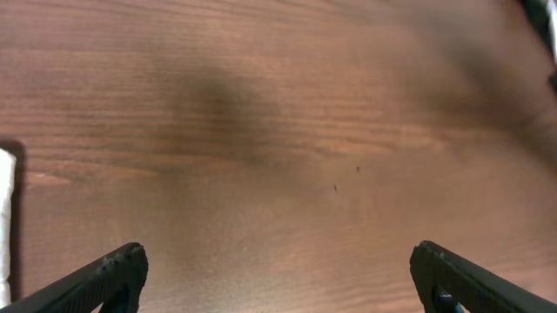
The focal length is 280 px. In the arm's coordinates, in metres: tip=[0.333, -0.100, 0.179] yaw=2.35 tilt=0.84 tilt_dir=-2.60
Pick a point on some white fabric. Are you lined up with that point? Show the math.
White fabric: pixel (6, 157)
Where the gripper would land if lowered straight down: (228, 258)
Offset right in the image ≈ -0.187 m
Offset up in the image ≈ 0.075 m
Image right, in the arm's axes = (cos(yaw), sin(yaw)) = (cos(2.35), sin(2.35)) = (-0.703, 0.711)
Image up, in the arm's axes = (-sin(yaw), cos(yaw)) = (-0.711, -0.703)
Move = offset right * image right + offset up * image up = -0.187 * (-0.703, 0.711) + 0.075 * (-0.711, -0.703) = (0.078, -0.186) m
Target = tip + move = (0.333, -0.100) + (0.078, -0.186) = (0.411, -0.286) m
Distance to move = sqrt(0.078^2 + (-0.186)^2) = 0.202 m
Lined up (within 0.02 m)? 0.202 >= 0.02, so no
